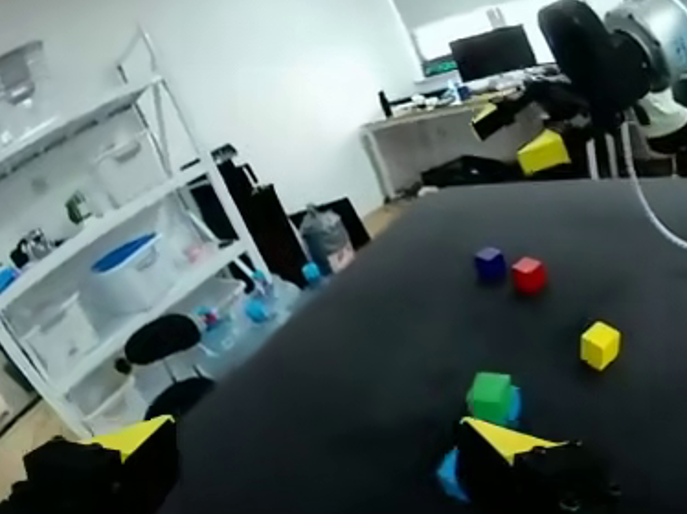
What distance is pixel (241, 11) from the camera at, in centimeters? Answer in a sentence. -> Looking through the camera, pixel (241, 11) is about 209.0 cm away.
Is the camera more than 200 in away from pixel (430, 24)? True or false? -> false
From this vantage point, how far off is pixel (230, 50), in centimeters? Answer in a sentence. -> The depth of pixel (230, 50) is 208.1 cm.
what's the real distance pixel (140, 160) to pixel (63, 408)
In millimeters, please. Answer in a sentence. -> The distance from pixel (140, 160) to pixel (63, 408) is 1040 mm.
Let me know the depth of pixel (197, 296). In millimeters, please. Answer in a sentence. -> Seen from the camera, pixel (197, 296) lies at a depth of 1808 mm.
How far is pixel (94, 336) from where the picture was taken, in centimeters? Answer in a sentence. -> Relative to the camera, pixel (94, 336) sits at a depth of 127.2 cm.
